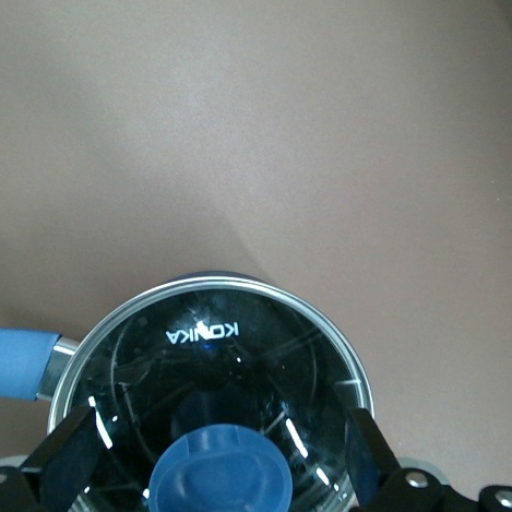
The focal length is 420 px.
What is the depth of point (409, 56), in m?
0.30
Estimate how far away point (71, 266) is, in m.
0.29
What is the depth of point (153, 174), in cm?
29.3
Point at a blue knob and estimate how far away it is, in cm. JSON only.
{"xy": [221, 475], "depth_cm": 18.5}
